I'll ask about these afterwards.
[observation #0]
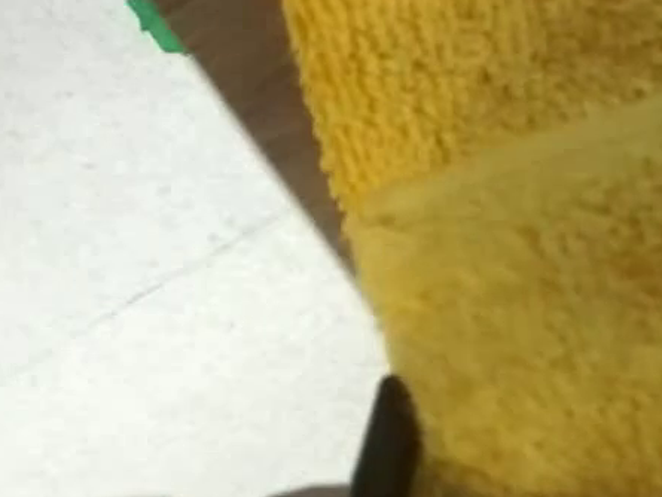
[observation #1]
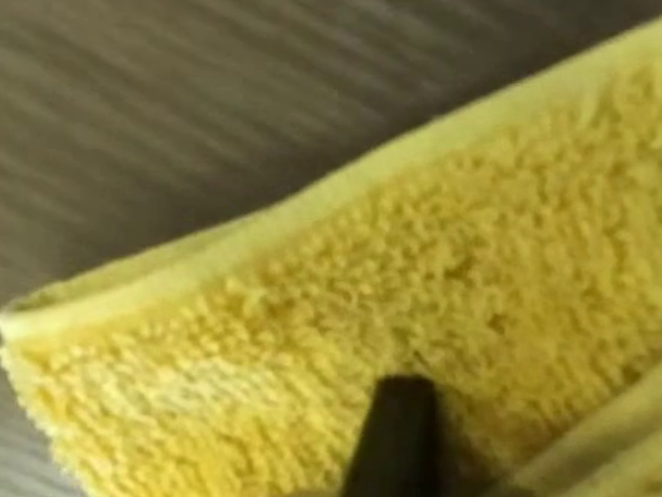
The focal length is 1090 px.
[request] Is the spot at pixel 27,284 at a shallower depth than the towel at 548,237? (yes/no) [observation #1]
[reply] no
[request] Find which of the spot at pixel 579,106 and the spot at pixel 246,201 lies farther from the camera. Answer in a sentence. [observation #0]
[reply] Measured from the camera, the farther of the spot at pixel 579,106 and the spot at pixel 246,201 is the spot at pixel 246,201.
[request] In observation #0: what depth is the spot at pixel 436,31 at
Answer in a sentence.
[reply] Measured from the camera, the spot at pixel 436,31 is 0.143 meters away.
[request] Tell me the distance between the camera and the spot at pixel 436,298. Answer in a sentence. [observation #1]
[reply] The distance from the camera to the spot at pixel 436,298 is 0.140 meters.
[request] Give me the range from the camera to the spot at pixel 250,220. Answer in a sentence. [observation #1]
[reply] From where the picture was taken, the spot at pixel 250,220 is about 0.145 meters away.
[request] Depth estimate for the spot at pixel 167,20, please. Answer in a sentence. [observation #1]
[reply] The camera depth at the spot at pixel 167,20 is 0.149 meters.
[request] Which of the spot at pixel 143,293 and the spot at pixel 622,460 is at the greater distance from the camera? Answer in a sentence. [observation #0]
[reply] Of the spot at pixel 143,293 and the spot at pixel 622,460, the one sitting further away is the spot at pixel 143,293.
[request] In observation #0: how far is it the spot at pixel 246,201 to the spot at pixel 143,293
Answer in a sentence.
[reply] The real-world distance between the spot at pixel 246,201 and the spot at pixel 143,293 is approximately 0.138 meters.
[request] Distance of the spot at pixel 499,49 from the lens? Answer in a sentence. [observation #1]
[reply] From the lens, the spot at pixel 499,49 is about 0.134 meters away.
